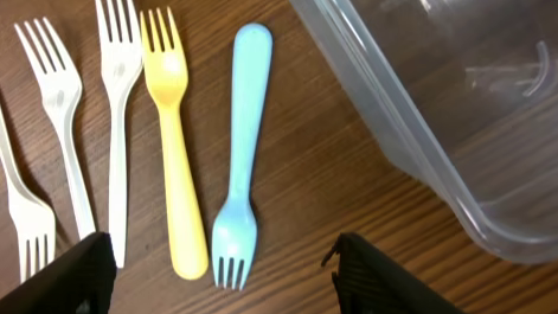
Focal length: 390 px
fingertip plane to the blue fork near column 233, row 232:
9.7 centimetres
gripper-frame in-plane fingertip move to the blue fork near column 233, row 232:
0.4 centimetres right and 8.5 centimetres down
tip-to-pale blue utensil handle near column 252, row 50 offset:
1.5 centimetres right, 0.9 centimetres up and 14.3 centimetres forward
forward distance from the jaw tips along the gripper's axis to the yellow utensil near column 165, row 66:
14.6 centimetres
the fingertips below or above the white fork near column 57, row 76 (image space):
below
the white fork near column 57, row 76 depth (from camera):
23.5 centimetres
